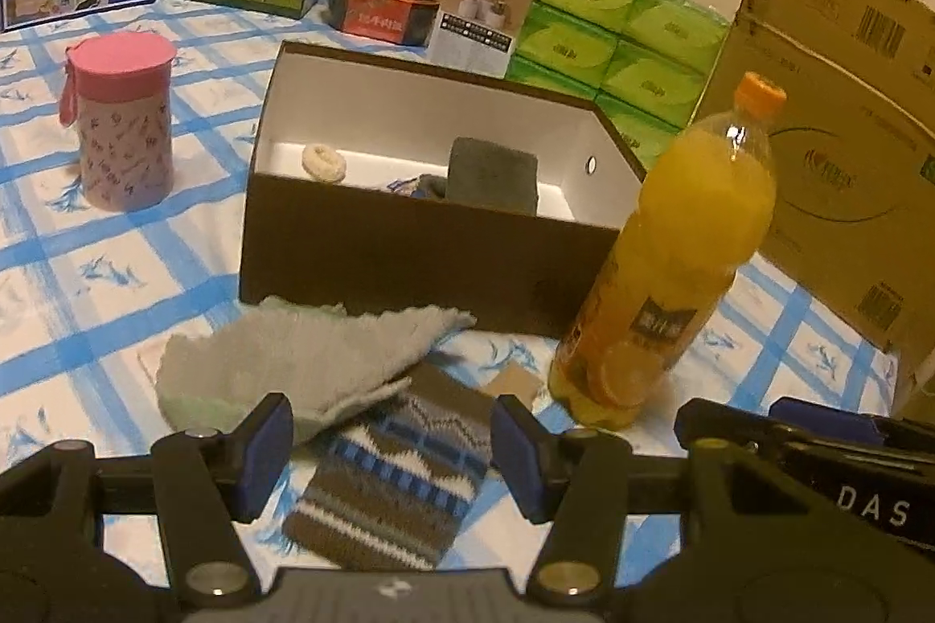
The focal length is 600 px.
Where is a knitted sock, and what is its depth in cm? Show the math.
Location: (399, 479)
Edges: (331, 435), (467, 510)
Apparent span = √((467 − 331)² + (510 − 435)²) = 155 px
Physical span ≈ 9.4 cm
Depth = focal length × physical span ÷ apparent span = 600 × 9.4 ÷ 155 = 36.4 cm
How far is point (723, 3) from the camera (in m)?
1.070
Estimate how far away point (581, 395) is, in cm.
42.5
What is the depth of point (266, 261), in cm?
41.8
